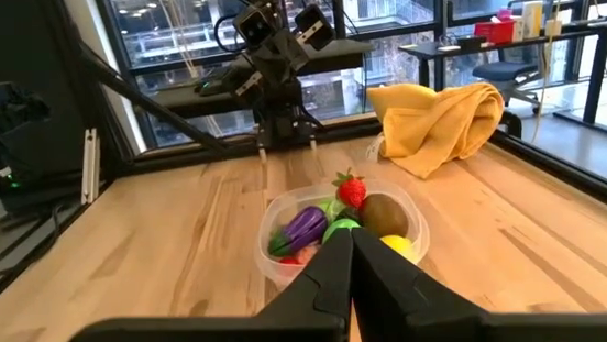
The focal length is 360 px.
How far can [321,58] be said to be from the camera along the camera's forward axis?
114.1 cm

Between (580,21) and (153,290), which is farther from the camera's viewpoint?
(580,21)

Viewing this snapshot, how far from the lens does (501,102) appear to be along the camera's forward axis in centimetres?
56.8

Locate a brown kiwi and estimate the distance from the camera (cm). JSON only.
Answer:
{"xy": [385, 214], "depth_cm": 36.6}

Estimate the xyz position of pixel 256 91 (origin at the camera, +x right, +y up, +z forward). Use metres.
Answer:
(-0.073, 0.126, 0.577)

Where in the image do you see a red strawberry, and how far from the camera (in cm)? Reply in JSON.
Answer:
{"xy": [349, 189], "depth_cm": 39.6}

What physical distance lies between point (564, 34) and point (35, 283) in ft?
10.218

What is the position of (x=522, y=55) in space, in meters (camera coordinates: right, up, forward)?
(2.172, 1.144, 3.447)

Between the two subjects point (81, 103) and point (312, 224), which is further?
point (81, 103)

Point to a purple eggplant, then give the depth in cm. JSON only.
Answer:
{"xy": [304, 221], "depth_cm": 36.8}

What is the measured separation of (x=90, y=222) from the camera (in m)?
0.568

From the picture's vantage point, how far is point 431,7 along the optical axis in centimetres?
369.3

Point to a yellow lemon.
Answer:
[398,244]

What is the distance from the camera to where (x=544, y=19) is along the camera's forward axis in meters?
2.440

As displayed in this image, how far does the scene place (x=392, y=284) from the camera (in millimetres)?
68

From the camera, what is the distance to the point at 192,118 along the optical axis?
116.4 cm

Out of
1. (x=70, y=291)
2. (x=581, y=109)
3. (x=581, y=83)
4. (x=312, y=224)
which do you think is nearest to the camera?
(x=312, y=224)

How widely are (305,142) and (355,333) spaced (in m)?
0.506

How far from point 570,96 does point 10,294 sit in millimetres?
4542

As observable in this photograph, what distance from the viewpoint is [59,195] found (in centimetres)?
73.0

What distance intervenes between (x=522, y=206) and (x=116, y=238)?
53.9 centimetres
